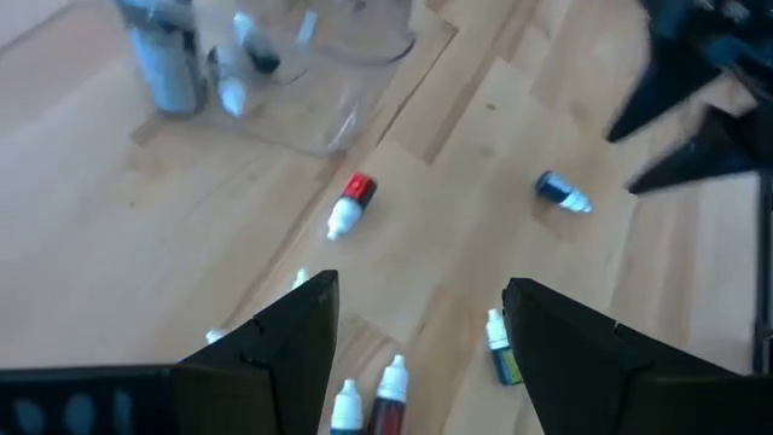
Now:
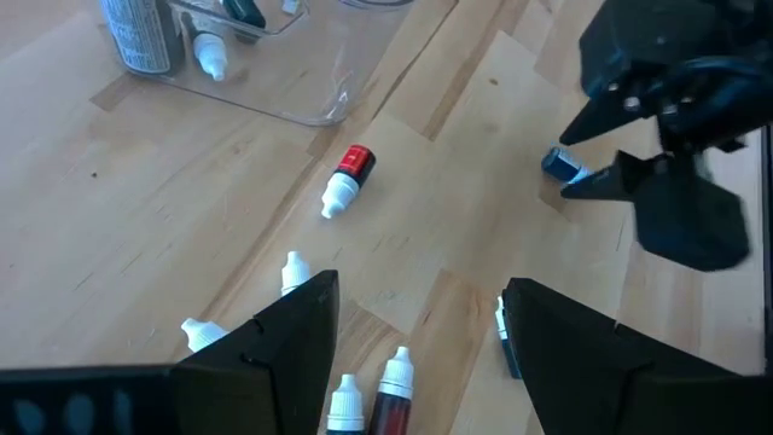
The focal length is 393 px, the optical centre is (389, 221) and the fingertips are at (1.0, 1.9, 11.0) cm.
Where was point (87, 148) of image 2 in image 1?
[125, 177]
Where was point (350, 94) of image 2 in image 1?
[355, 125]
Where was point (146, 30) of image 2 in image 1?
[176, 76]
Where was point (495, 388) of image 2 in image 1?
[485, 394]
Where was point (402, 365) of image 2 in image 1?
[398, 372]
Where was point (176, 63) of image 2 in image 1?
[202, 103]
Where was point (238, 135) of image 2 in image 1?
[255, 165]
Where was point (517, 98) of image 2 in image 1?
[513, 122]
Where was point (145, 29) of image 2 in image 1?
[175, 75]
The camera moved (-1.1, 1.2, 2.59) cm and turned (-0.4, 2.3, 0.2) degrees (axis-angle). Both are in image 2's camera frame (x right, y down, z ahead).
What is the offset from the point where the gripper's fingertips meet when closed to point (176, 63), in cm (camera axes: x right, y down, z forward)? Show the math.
Match in image 1: (202, 103)
Lens distortion: small
Without the rotation = (202, 103) rotated by (0.4, -2.3, -0.2) degrees = (181, 98)
Parallax in y = 98 - 63 = 35 px
Pixels from centre = 98 - 221 = -123 px
Depth = (focal length * move down - pixels from centre * move ahead) / parallax = (393 * 1.2 - (-123) * 2.59) / 35 = (471.6 - (-318.57)) / 35 = 790.17 / 35 = 22.6 cm
Right of the camera ~ -12.4 cm
Down from the camera ~ -9.2 cm
Offset = (right, down, depth) - fingertips = (-12.4, -9.2, 22.6) - (1.0, 1.9, 11.0) = (-13.4, -11.1, 11.6) cm
Between the fingers? no
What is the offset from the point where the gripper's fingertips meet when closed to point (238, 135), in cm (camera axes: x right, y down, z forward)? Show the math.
Match in image 1: (255, 165)
Lens distortion: small
Without the rotation = (255, 165) rotated by (0.4, -2.3, -0.2) degrees = (237, 162)
Parallax in y = 162 - 135 = 27 px
Pixels from centre = 162 - 221 = -59 px
Depth = (focal length * move down - pixels from centre * move ahead) / parallax = (393 * 1.2 - (-59) * 2.59) / 27 = (471.6 - (-152.81)) / 27 = 624.41 / 27 = 23.1 cm
Right of the camera = (x - centre x) * depth / focal length = (238 - 389) * 23.1 / 393 = -8.9 cm
Down from the camera = (y - centre y) * depth / focal length = (135 - 221) * 23.1 / 393 = -5.1 cm
Offset = (right, down, depth) - fingertips = (-8.9, -5.1, 23.1) - (1.0, 1.9, 11.0) = (-9.9, -7.0, 12.1) cm
Between the fingers? no
